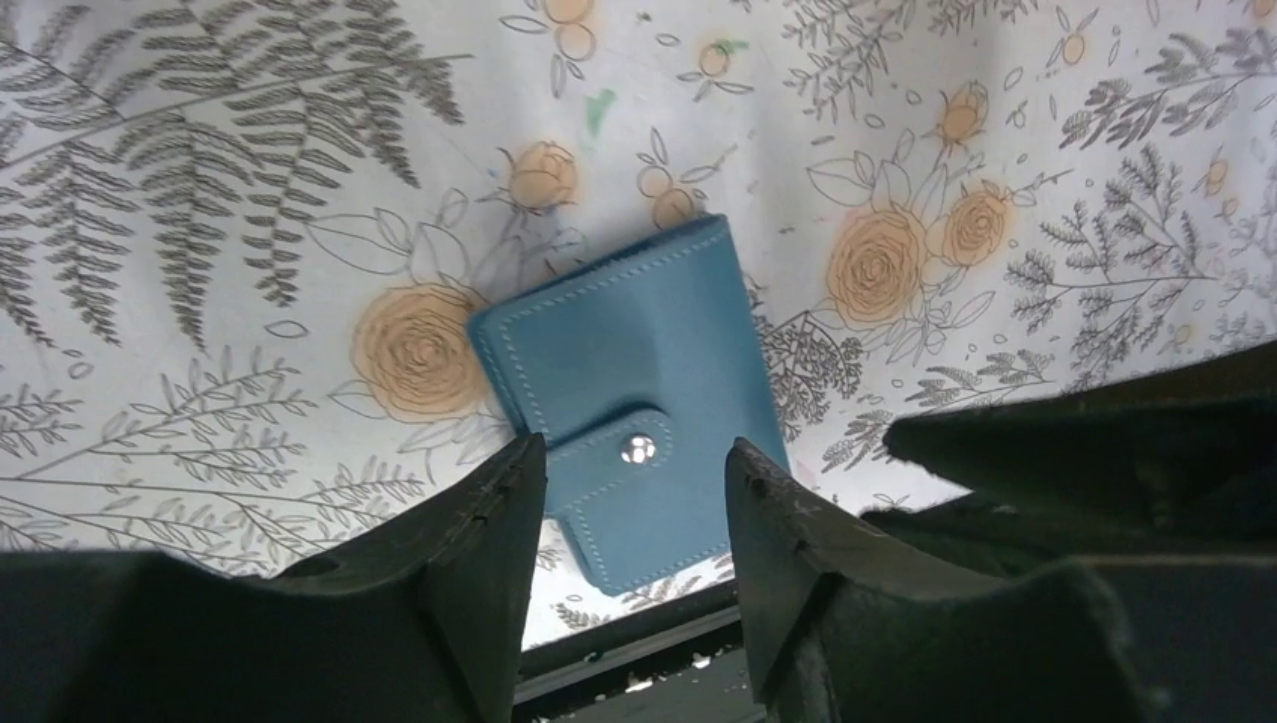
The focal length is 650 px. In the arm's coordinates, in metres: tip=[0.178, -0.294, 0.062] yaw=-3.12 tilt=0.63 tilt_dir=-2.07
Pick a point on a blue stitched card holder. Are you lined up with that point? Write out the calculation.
Blue stitched card holder: pixel (618, 353)
Spot straight below the gripper: (589, 396)
Gap right in the picture ≈ 0.008 m
Gap up in the picture ≈ 0.012 m
Picture right, in the arm's axes = (cos(yaw), sin(yaw)) = (cos(-3.12), sin(-3.12)) = (-1.000, -0.022)
Picture up, in the arm's axes = (-sin(yaw), cos(yaw)) = (0.022, -1.000)
Move = gap right × picture right + gap up × picture up = 0.008 × (-1.000, -0.022) + 0.012 × (0.022, -1.000) = (-0.008, -0.012) m
New position = tip + move = (0.178, -0.294) + (-0.008, -0.012) = (0.170, -0.306) m
Distance to move = √((-0.008)² + (-0.012)²) = 0.014 m
Lined up (within 0.02 m)? 0.014 < 0.02, so yes
